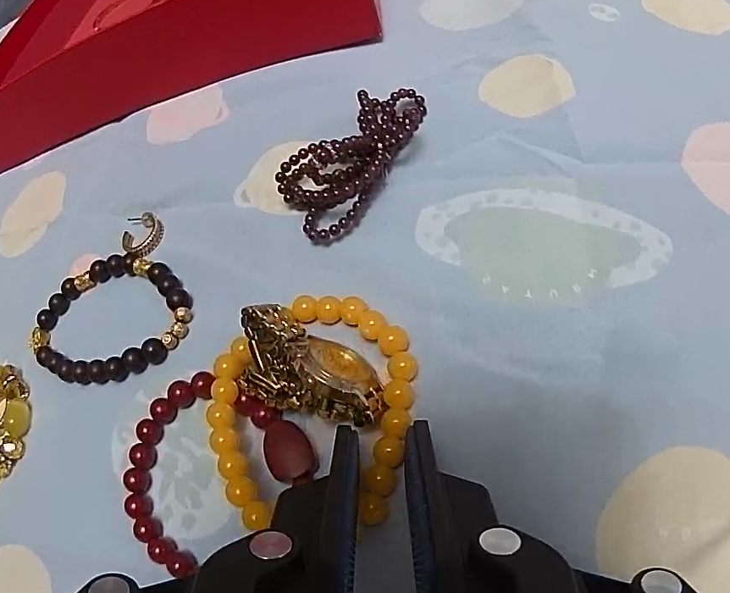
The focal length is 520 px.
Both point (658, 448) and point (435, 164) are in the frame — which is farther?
point (435, 164)

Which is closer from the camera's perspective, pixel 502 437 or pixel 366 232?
pixel 502 437

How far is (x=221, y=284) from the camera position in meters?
0.17

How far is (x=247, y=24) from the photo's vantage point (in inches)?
7.76

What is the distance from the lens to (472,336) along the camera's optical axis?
0.14m

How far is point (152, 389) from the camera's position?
0.15 metres

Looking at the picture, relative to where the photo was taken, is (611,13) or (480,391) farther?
(611,13)

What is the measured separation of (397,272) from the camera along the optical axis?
0.492 feet

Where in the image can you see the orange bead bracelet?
(309, 406)

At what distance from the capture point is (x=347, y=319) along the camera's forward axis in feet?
0.47

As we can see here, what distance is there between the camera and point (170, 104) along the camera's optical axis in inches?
8.92

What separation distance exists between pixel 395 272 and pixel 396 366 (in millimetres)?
30

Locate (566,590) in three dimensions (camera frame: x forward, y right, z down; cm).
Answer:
(6.4, 2.9, 4.3)

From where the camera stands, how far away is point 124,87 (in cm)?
21.8

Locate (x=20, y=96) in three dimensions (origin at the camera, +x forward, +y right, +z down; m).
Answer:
(0.209, -0.173, -0.101)

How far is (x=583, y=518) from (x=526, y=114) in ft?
0.42

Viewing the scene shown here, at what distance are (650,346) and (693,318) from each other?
1.6 cm

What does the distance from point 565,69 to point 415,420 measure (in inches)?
5.53
